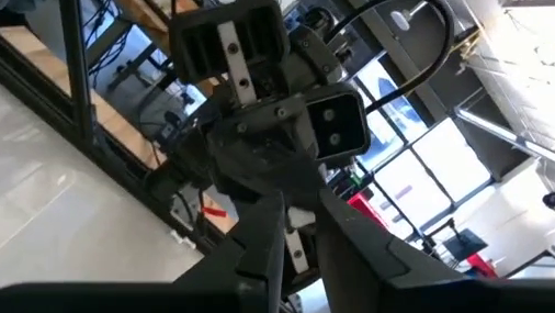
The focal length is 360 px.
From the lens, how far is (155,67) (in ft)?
8.981

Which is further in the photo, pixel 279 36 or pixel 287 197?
pixel 279 36

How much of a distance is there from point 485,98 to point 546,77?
767 mm

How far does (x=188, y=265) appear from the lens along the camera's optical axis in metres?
0.562

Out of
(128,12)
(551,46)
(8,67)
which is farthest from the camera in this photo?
(551,46)

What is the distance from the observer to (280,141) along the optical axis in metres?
0.199

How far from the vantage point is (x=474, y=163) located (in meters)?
4.326

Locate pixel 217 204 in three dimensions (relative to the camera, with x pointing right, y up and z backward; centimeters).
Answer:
(-12.3, -9.9, -73.3)

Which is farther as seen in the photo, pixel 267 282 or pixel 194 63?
pixel 194 63

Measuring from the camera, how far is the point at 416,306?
5.0 cm

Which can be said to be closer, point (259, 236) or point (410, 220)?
point (259, 236)

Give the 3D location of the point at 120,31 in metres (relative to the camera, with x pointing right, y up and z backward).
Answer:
(-0.636, 0.505, -1.416)

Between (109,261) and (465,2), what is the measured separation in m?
4.190

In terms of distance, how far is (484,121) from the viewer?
4.289m

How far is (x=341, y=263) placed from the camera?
81 millimetres

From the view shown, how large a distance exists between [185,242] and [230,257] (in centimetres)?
56.0

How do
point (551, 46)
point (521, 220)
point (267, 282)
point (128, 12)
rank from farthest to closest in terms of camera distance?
point (521, 220) > point (551, 46) > point (128, 12) > point (267, 282)

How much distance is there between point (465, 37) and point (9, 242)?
4495 millimetres

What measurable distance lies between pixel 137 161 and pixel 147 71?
7.723ft

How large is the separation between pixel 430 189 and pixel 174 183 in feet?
13.978

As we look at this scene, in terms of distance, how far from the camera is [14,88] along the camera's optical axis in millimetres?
491

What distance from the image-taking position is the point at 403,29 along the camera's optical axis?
3892mm

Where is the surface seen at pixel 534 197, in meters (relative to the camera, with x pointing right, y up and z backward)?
(3.027, -0.477, -4.219)
